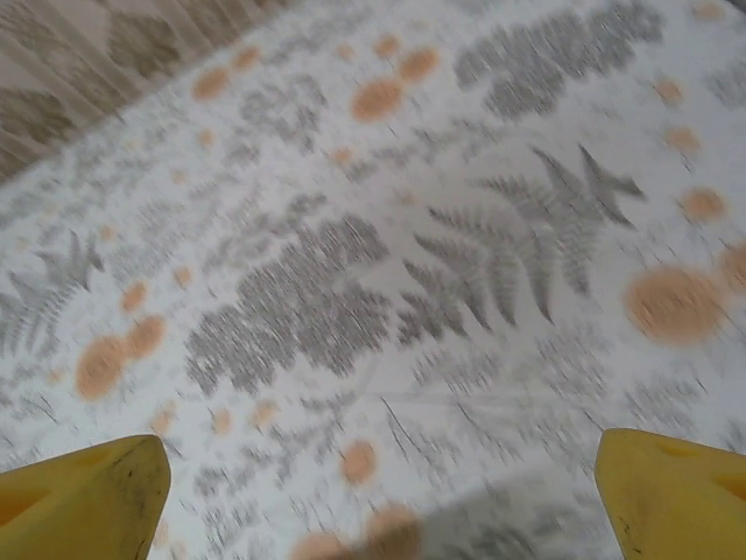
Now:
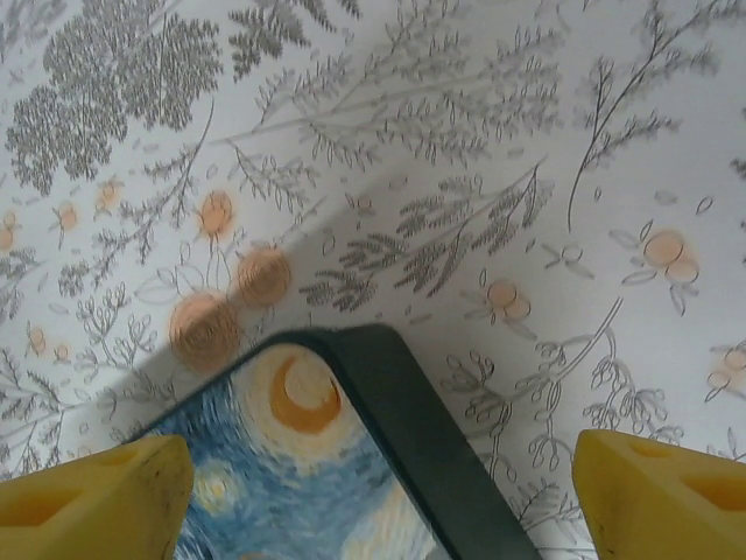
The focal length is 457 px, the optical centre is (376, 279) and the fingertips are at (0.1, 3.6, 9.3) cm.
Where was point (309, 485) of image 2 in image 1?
out of view
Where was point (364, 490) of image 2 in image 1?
out of view
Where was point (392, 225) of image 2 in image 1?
[526, 523]
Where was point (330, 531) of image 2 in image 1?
out of view
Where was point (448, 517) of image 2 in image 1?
out of view
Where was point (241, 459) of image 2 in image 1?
out of view
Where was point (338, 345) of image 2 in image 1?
out of view
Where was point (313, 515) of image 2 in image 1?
out of view
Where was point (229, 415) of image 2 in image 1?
out of view
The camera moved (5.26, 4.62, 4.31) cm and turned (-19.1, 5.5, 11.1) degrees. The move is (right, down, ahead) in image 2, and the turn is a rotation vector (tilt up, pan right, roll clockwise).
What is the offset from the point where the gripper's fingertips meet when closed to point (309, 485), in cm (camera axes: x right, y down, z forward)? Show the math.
Match in image 1: out of view, so can't triangulate
Estimated depth ≈ 11.5 cm
Right of the camera = (x − centre x) × depth / focal length = (309 − 376) × 11.5 / 457 = -1.7 cm
Down from the camera = (y − centre y) × depth / focal length = (485 − 279) × 11.5 / 457 = 5.2 cm
From the fingertips = (right, down, depth) − fingertips = (-1.7, 5.2, 11.5) − (0.1, 3.6, 9.3) = (-1.8, 1.6, 2.2) cm
Between the fingers? no
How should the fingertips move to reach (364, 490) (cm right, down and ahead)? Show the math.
Match in image 1: out of view, so can't triangulate
Estimated depth ≈ 11.1 cm
Right of the camera = (x − centre x) × depth / focal length = (364 − 376) × 11.1 / 457 = -0.3 cm
Down from the camera = (y − centre y) × depth / focal length = (490 − 279) × 11.1 / 457 = 5.1 cm
From the fingertips = (right, down, depth) − fingertips = (-0.3, 5.1, 11.1) − (0.1, 3.6, 9.3) = (-0.4, 1.5, 1.8) cm
Between the fingers? no
